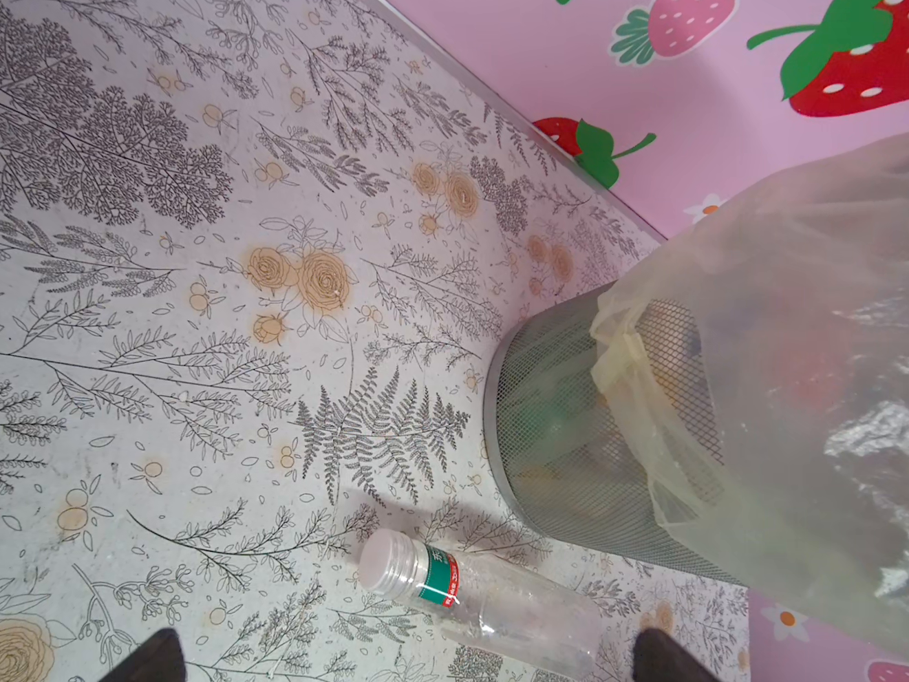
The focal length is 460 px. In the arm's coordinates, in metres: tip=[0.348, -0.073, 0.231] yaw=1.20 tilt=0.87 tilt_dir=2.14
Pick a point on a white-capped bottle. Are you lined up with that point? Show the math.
White-capped bottle: at (498, 608)
Going straight down, the gripper lands at: (202, 541)
Gap right in the image: about 0.177 m
Gap up in the image: about -0.048 m
Image right, in the arm's axes = (cos(yaw), sin(yaw)) = (cos(1.20), sin(1.20)) = (0.362, 0.932)
Image up, in the arm's axes = (-sin(yaw), cos(yaw)) = (-0.932, 0.362)
Move = gap right * image right + gap up * image up = 0.177 * (0.362, 0.932) + (-0.048) * (-0.932, 0.362) = (0.109, 0.148) m
Target = tip + move = (0.348, -0.073) + (0.109, 0.148) = (0.457, 0.075) m
Length of the move = sqrt(0.109^2 + 0.148^2) = 0.184 m
Lined up (within 0.02 m)? 0.184 >= 0.02, so no
